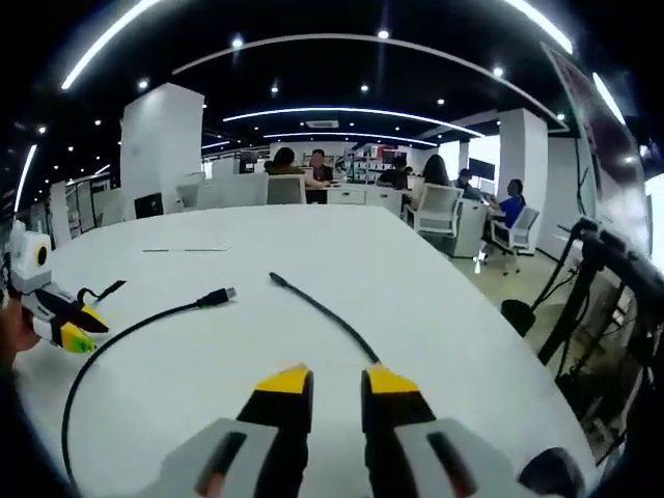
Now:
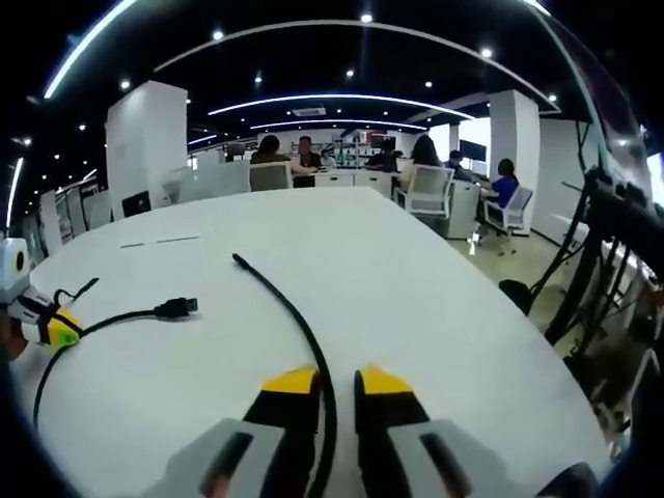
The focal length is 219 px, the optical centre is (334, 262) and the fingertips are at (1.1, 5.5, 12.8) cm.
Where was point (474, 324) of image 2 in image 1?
[477, 339]
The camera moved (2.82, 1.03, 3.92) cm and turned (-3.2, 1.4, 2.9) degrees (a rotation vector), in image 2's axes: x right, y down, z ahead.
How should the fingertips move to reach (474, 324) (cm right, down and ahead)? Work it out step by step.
In image 1: (477, 339)
Lens distortion: too large to triangulate
Depth by eye ≈ 15.8 cm
Right of the camera ≈ 12.3 cm
Down from the camera ≈ 5.4 cm
From the fingertips = (right, down, depth) - fingertips = (12.3, 5.4, 15.8) - (1.1, 5.5, 12.8) = (11.2, -0.1, 3.0) cm
Between the fingers? no
